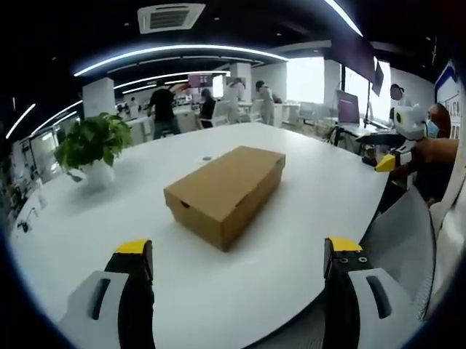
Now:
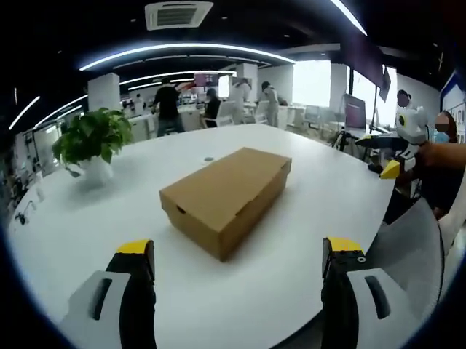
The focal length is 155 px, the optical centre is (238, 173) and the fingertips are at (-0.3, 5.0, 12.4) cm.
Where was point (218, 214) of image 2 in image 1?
[218, 206]
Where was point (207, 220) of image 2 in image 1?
[209, 212]
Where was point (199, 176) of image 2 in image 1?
[197, 175]
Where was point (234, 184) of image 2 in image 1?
[232, 180]
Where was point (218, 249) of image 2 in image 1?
[220, 238]
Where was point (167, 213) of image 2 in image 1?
[171, 209]
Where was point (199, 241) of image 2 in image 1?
[202, 234]
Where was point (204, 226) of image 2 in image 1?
[206, 217]
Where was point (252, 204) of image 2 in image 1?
[249, 198]
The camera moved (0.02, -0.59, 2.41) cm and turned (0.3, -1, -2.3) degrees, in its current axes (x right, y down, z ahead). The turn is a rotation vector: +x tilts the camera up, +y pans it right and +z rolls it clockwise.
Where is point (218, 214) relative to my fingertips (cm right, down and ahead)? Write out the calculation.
Match in image 1: (218, 206)
Lens distortion: small
With the camera's turn undone = (218, 206) rotated by (-0.3, 1, 2.3) degrees = (219, 206)
Disparity in y = 206 - 214 = -8 px, too small to triangulate
Depth ~ 22.2 cm
Right of the camera ~ -3.0 cm
Down from the camera ~ 6.0 cm
From the fingertips = (right, down, depth) - fingertips = (-3.0, 6.0, 22.2) - (-0.3, 5.0, 12.4) = (-2.7, 1.0, 9.8) cm
Is that point where the fingertips would close? no
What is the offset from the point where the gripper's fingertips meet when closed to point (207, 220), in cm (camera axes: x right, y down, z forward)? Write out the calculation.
Match in image 1: (209, 212)
Lens distortion: small
With the camera's turn undone = (209, 212) rotated by (-0.3, 1, 2.3) degrees = (210, 212)
Disparity in y = 212 - 220 = -8 px, too small to triangulate
Depth ~ 20.9 cm
Right of the camera ~ -4.4 cm
Down from the camera ~ 6.7 cm
From the fingertips = (right, down, depth) - fingertips = (-4.4, 6.7, 20.9) - (-0.3, 5.0, 12.4) = (-4.1, 1.7, 8.5) cm
Is that point where the fingertips would close? no
